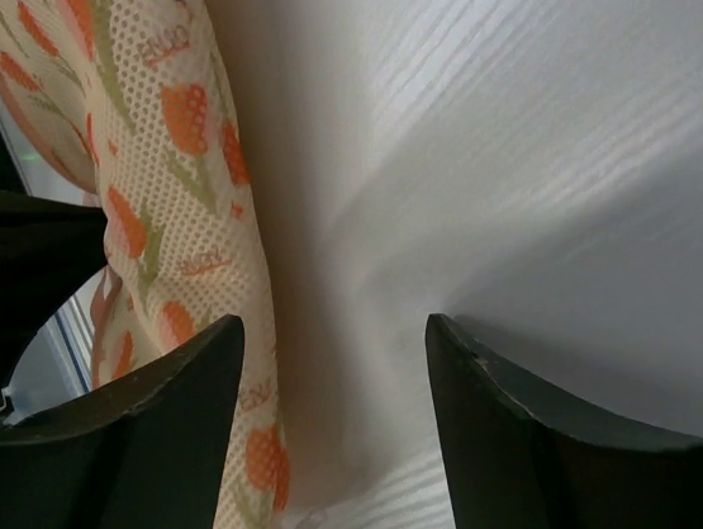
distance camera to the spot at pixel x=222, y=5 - 17.9 centimeters
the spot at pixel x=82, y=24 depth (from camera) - 14.5 centimeters
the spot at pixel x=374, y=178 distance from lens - 14.8 centimeters
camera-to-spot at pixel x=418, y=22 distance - 12.7 centimeters
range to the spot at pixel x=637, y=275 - 9.9 centimeters
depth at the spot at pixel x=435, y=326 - 13.7 centimeters
